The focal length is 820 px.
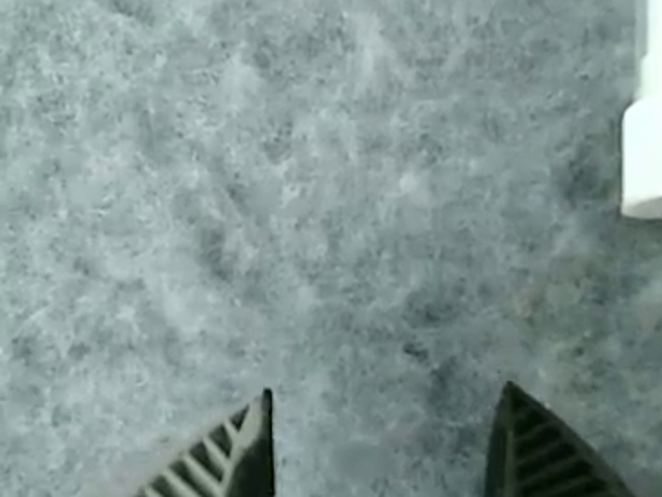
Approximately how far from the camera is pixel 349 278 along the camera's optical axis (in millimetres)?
142

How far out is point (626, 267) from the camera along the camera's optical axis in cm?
13.3

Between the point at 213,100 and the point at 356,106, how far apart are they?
0.087 ft

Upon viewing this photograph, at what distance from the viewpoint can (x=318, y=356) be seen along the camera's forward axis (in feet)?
0.464

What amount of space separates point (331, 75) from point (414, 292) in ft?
0.137

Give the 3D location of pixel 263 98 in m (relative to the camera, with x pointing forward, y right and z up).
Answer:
(0.151, -0.012, 0.027)

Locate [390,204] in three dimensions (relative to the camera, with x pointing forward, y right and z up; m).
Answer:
(0.143, 0.010, 0.008)

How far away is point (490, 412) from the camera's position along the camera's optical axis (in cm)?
13.4

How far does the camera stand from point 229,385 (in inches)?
5.69

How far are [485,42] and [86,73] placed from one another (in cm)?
7.4

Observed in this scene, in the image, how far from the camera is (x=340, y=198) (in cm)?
14.5

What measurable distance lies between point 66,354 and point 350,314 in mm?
54

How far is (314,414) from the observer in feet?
0.460

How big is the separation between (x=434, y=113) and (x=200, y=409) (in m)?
0.066

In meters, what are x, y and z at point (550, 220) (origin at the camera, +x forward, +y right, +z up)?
(0.136, 0.037, 0.005)

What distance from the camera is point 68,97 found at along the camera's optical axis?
0.524 ft

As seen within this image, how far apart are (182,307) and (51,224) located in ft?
0.100

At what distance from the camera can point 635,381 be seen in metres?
0.129
